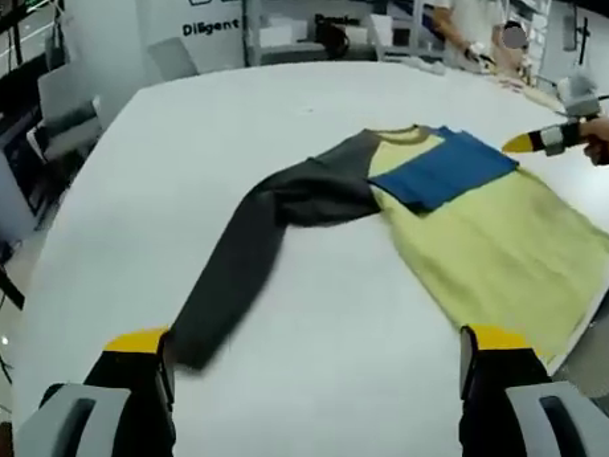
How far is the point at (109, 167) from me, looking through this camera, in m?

0.407

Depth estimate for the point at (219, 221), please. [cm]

30.3

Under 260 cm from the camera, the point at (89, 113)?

Yes.

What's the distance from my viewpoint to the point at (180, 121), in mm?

539

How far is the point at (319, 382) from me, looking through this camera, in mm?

179

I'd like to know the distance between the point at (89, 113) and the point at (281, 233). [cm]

201.5

